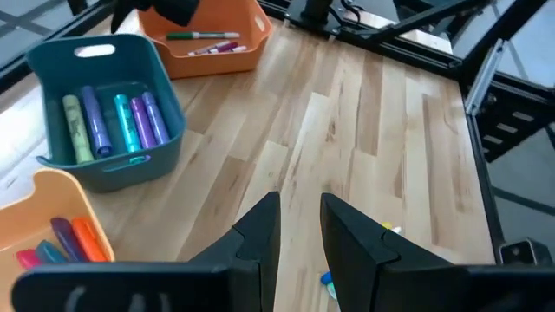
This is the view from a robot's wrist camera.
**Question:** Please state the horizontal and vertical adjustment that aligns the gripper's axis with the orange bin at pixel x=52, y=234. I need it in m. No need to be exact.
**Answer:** Left: 0.25 m, down: 0.12 m

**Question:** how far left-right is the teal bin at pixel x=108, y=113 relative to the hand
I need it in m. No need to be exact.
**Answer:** Left: 0.25 m

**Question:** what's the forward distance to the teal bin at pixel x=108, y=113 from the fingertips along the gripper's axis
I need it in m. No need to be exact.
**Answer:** Around 0.29 m

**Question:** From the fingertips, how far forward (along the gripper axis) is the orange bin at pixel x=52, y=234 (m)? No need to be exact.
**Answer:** Around 0.15 m

